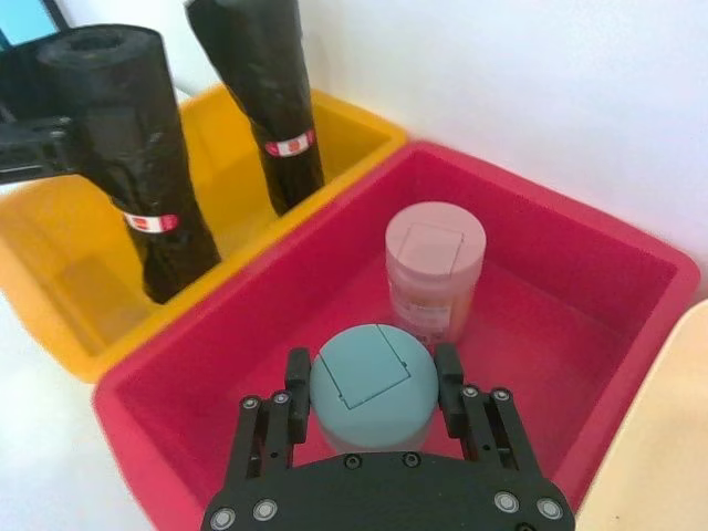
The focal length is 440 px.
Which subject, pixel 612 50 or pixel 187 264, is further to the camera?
pixel 187 264

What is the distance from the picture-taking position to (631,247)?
0.221 metres

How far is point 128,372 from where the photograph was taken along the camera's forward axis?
0.637ft

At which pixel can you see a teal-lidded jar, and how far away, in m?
[371,399], 0.147 m

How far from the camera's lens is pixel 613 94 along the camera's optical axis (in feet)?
0.667

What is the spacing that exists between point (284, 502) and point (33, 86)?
179mm

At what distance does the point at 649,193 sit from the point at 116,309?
13.16 inches

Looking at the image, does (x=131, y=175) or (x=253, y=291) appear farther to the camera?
(x=253, y=291)

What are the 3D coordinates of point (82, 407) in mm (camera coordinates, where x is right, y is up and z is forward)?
(-166, -86, 261)

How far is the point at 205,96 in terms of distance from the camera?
352 millimetres

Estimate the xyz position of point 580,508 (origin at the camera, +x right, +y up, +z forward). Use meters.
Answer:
(0.073, -0.079, 0.141)

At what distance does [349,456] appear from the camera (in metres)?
0.107

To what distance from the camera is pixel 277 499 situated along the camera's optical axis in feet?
0.314

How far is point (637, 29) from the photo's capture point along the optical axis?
182mm

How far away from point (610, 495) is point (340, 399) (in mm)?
156

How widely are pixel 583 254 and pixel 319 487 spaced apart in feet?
0.677

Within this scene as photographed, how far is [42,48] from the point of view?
16.5 centimetres

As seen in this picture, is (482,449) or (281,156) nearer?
(482,449)
